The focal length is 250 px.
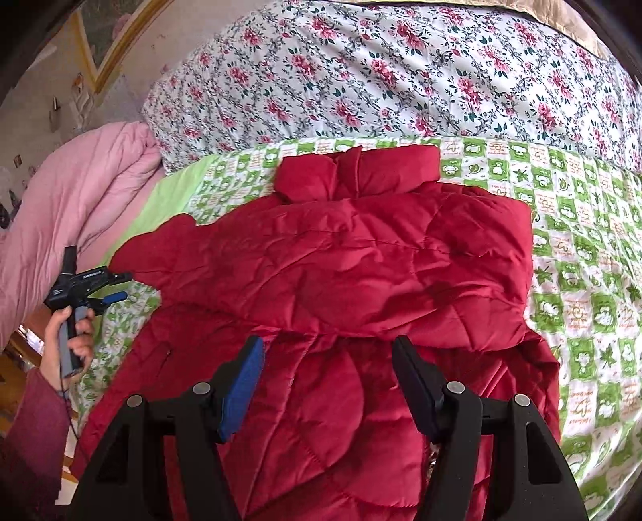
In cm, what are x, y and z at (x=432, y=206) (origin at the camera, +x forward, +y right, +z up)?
(22.1, 10.5, 6.8)

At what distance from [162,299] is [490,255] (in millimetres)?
393

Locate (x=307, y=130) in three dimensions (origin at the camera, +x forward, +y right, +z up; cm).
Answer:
(44.1, -3.8, 29.5)

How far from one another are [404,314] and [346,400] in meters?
0.075

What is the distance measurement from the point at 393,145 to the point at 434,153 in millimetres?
103

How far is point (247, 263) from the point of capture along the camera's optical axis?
256 millimetres

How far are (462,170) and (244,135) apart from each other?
47.2 cm

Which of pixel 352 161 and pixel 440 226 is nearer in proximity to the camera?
pixel 440 226

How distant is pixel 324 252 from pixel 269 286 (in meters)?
0.061

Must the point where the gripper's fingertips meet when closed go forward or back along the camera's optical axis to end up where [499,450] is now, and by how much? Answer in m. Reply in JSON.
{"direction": "back", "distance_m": 0.078}

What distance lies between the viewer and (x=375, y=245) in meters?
0.227

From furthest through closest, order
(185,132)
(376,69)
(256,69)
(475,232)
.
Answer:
(185,132) → (256,69) → (376,69) → (475,232)

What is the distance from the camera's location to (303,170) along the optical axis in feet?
1.196

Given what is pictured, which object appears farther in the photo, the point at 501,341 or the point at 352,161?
the point at 352,161

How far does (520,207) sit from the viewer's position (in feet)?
0.629

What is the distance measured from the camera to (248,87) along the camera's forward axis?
0.379 m

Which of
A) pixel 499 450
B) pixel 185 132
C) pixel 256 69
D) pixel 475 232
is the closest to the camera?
pixel 499 450

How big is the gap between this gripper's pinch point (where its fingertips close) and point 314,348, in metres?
0.075

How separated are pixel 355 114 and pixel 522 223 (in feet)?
1.135

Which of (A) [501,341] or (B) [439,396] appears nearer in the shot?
(B) [439,396]

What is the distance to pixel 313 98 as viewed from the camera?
0.377m

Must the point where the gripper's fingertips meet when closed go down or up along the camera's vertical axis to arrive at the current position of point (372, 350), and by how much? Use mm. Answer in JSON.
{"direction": "down", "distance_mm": 22}

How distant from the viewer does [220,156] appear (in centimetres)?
54.5

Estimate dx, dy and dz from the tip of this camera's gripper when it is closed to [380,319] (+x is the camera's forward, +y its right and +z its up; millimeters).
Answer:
(47, 39, 4)

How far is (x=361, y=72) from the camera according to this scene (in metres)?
0.311

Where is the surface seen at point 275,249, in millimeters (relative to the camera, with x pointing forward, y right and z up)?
(246, -51, 25)

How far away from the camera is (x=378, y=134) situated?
0.404m
